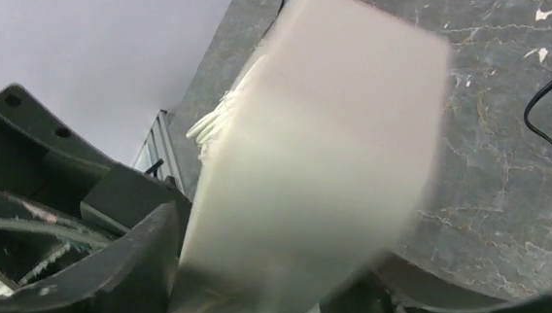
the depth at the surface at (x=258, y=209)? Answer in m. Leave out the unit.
0.072

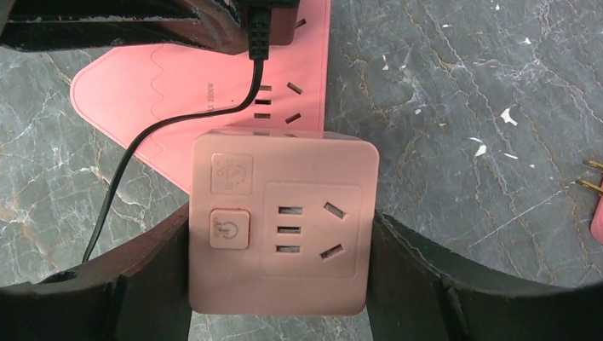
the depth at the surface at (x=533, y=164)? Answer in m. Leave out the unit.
0.215

